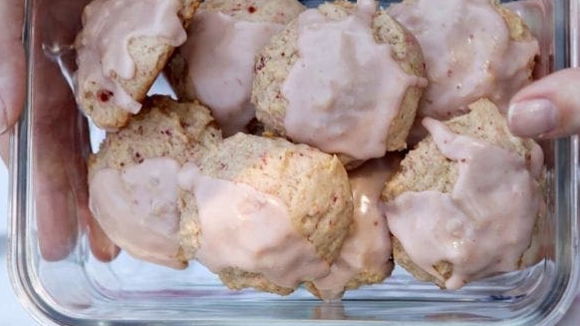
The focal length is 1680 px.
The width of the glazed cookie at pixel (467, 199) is 61 mm.
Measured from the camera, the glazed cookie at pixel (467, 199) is 571 mm away.
